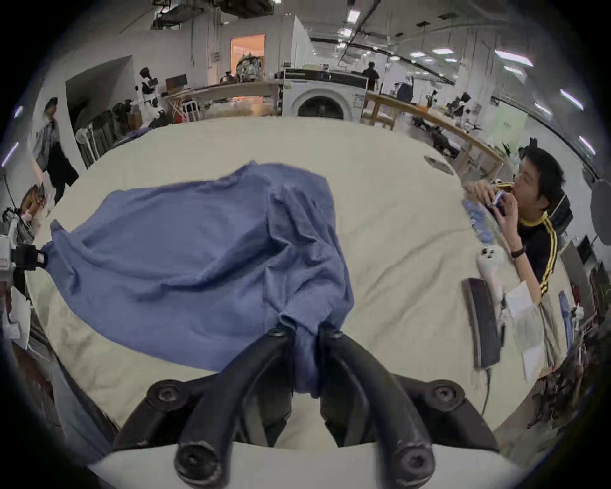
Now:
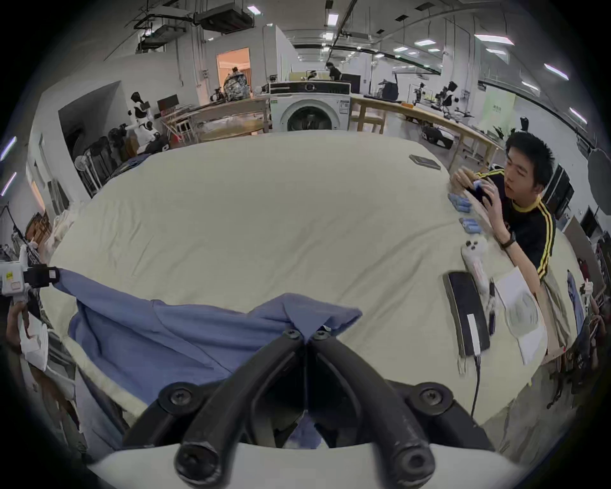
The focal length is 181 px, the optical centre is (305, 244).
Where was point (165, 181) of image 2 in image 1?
[166, 155]
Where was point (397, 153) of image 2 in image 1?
[412, 153]
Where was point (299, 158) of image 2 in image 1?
[313, 143]
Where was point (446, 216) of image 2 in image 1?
[462, 222]
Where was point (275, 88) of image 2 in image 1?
[291, 73]
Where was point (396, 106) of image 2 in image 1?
[410, 107]
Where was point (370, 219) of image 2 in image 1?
[389, 215]
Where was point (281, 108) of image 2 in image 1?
[294, 94]
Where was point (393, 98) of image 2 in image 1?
[408, 99]
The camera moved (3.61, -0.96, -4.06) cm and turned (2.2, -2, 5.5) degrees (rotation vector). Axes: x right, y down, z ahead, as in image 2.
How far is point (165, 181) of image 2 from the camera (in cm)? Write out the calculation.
Same point in image 1: (166, 155)
Lens distortion: too large to triangulate
Estimated depth ≈ 54.5 cm
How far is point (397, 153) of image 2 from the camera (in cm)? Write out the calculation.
Same point in image 1: (412, 153)
Lens distortion: too large to triangulate
Estimated depth ≈ 65.4 cm
